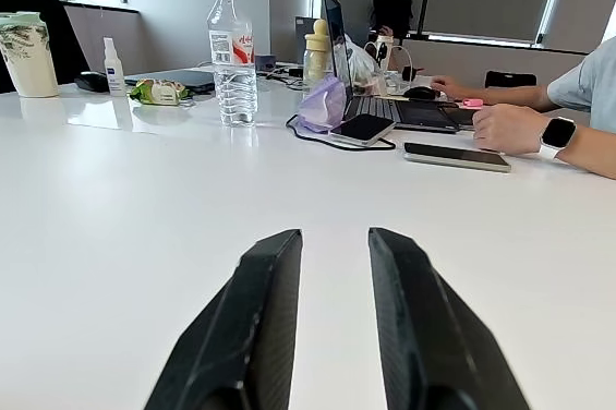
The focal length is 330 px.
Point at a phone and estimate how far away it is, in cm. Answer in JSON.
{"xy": [456, 157], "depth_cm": 53.0}
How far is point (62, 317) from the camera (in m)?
0.20
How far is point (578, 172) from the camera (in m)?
0.56
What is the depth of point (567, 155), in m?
0.54
